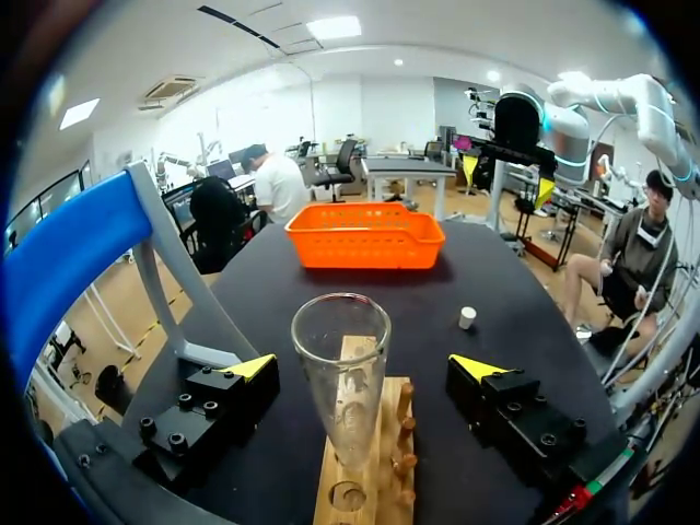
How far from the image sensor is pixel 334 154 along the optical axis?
3.67 m

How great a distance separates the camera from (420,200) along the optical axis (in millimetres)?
3431

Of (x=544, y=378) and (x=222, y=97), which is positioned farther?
(x=222, y=97)

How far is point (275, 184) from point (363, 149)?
115.96 inches

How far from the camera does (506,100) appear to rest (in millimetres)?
198

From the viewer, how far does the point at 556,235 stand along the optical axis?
2.33 metres

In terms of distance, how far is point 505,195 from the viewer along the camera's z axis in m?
4.01

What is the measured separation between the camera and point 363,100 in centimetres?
393.0

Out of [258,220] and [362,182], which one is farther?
[362,182]

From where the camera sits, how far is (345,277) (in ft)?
1.41

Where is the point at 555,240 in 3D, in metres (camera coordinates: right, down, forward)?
(2.601, -0.452, 2.290)

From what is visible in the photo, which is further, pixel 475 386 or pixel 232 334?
pixel 232 334

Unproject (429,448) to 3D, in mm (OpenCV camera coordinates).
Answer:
(67, 173, 174)

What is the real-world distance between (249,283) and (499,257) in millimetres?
542

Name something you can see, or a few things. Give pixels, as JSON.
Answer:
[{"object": "wooden rack", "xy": [356, 481]}, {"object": "clear test tube", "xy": [341, 377]}]

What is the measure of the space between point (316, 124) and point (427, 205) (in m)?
3.13

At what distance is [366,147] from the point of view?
14.592ft

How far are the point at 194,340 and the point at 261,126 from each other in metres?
5.75
